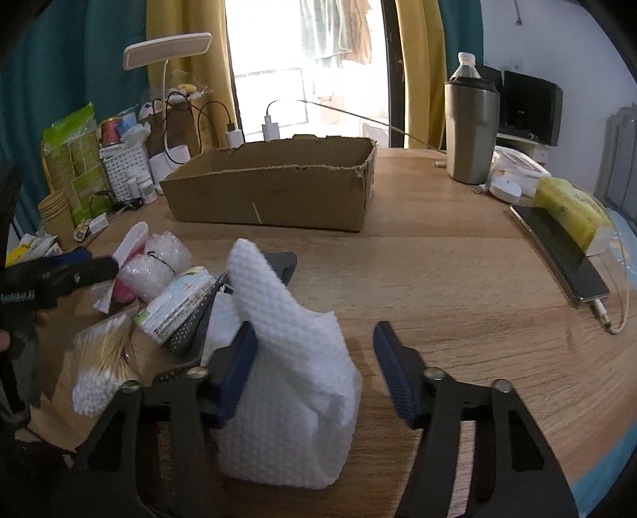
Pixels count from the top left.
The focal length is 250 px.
Query: how far is it the point at (x=174, y=315) to the wooden table at (x=457, y=271)
1. 0.147 m 2. 0.100 m 3. 0.215 m
Result: 3
Query: Estimate depth: the wooden table at (x=457, y=271).
1. 0.089 m 2. 0.730 m 3. 0.362 m 4. 0.179 m
Result: 4
Query: Report the point-to-point distance between the point at (x=491, y=92) and the point at (x=207, y=402).
1. 1.002 m 2. 0.640 m 3. 0.409 m
Result: 3
Query: If I'm looking through this camera, how far away is the point at (x=203, y=201)?
1. 0.428 m 2. 0.259 m
Result: 2
Query: Say the depth of the point at (x=287, y=222).
1. 0.545 m 2. 0.250 m 3. 1.188 m
Result: 2
